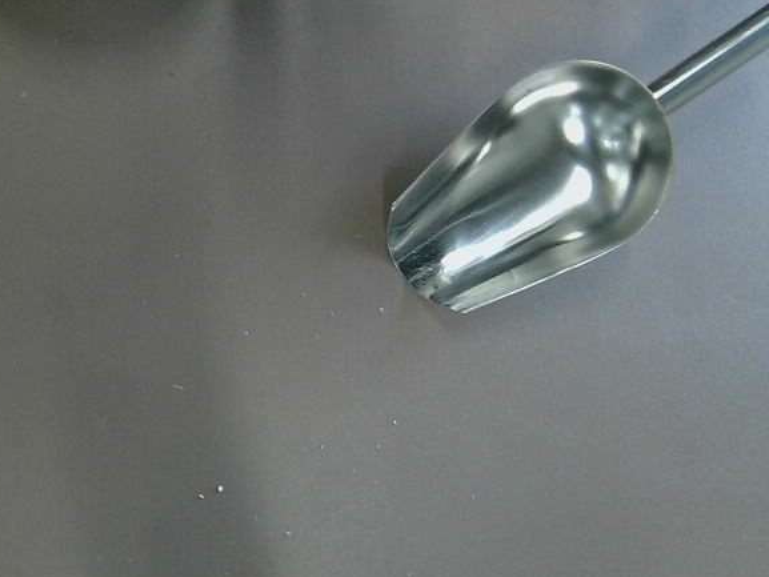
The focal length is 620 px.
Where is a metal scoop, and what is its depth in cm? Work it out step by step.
Pixel: (545, 185)
Opposite edges: (547, 66), (631, 234)
Apparent span = sqrt((631 - 547)^2 + (234 - 66)^2) = 188 px
Actual span: about 9.7 cm
Distance = focal length * actual span / apparent span = 620 * 9.7 / 188 = 32.0 cm
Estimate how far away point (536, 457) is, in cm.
34.9
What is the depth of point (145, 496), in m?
0.334
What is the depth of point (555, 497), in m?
0.350
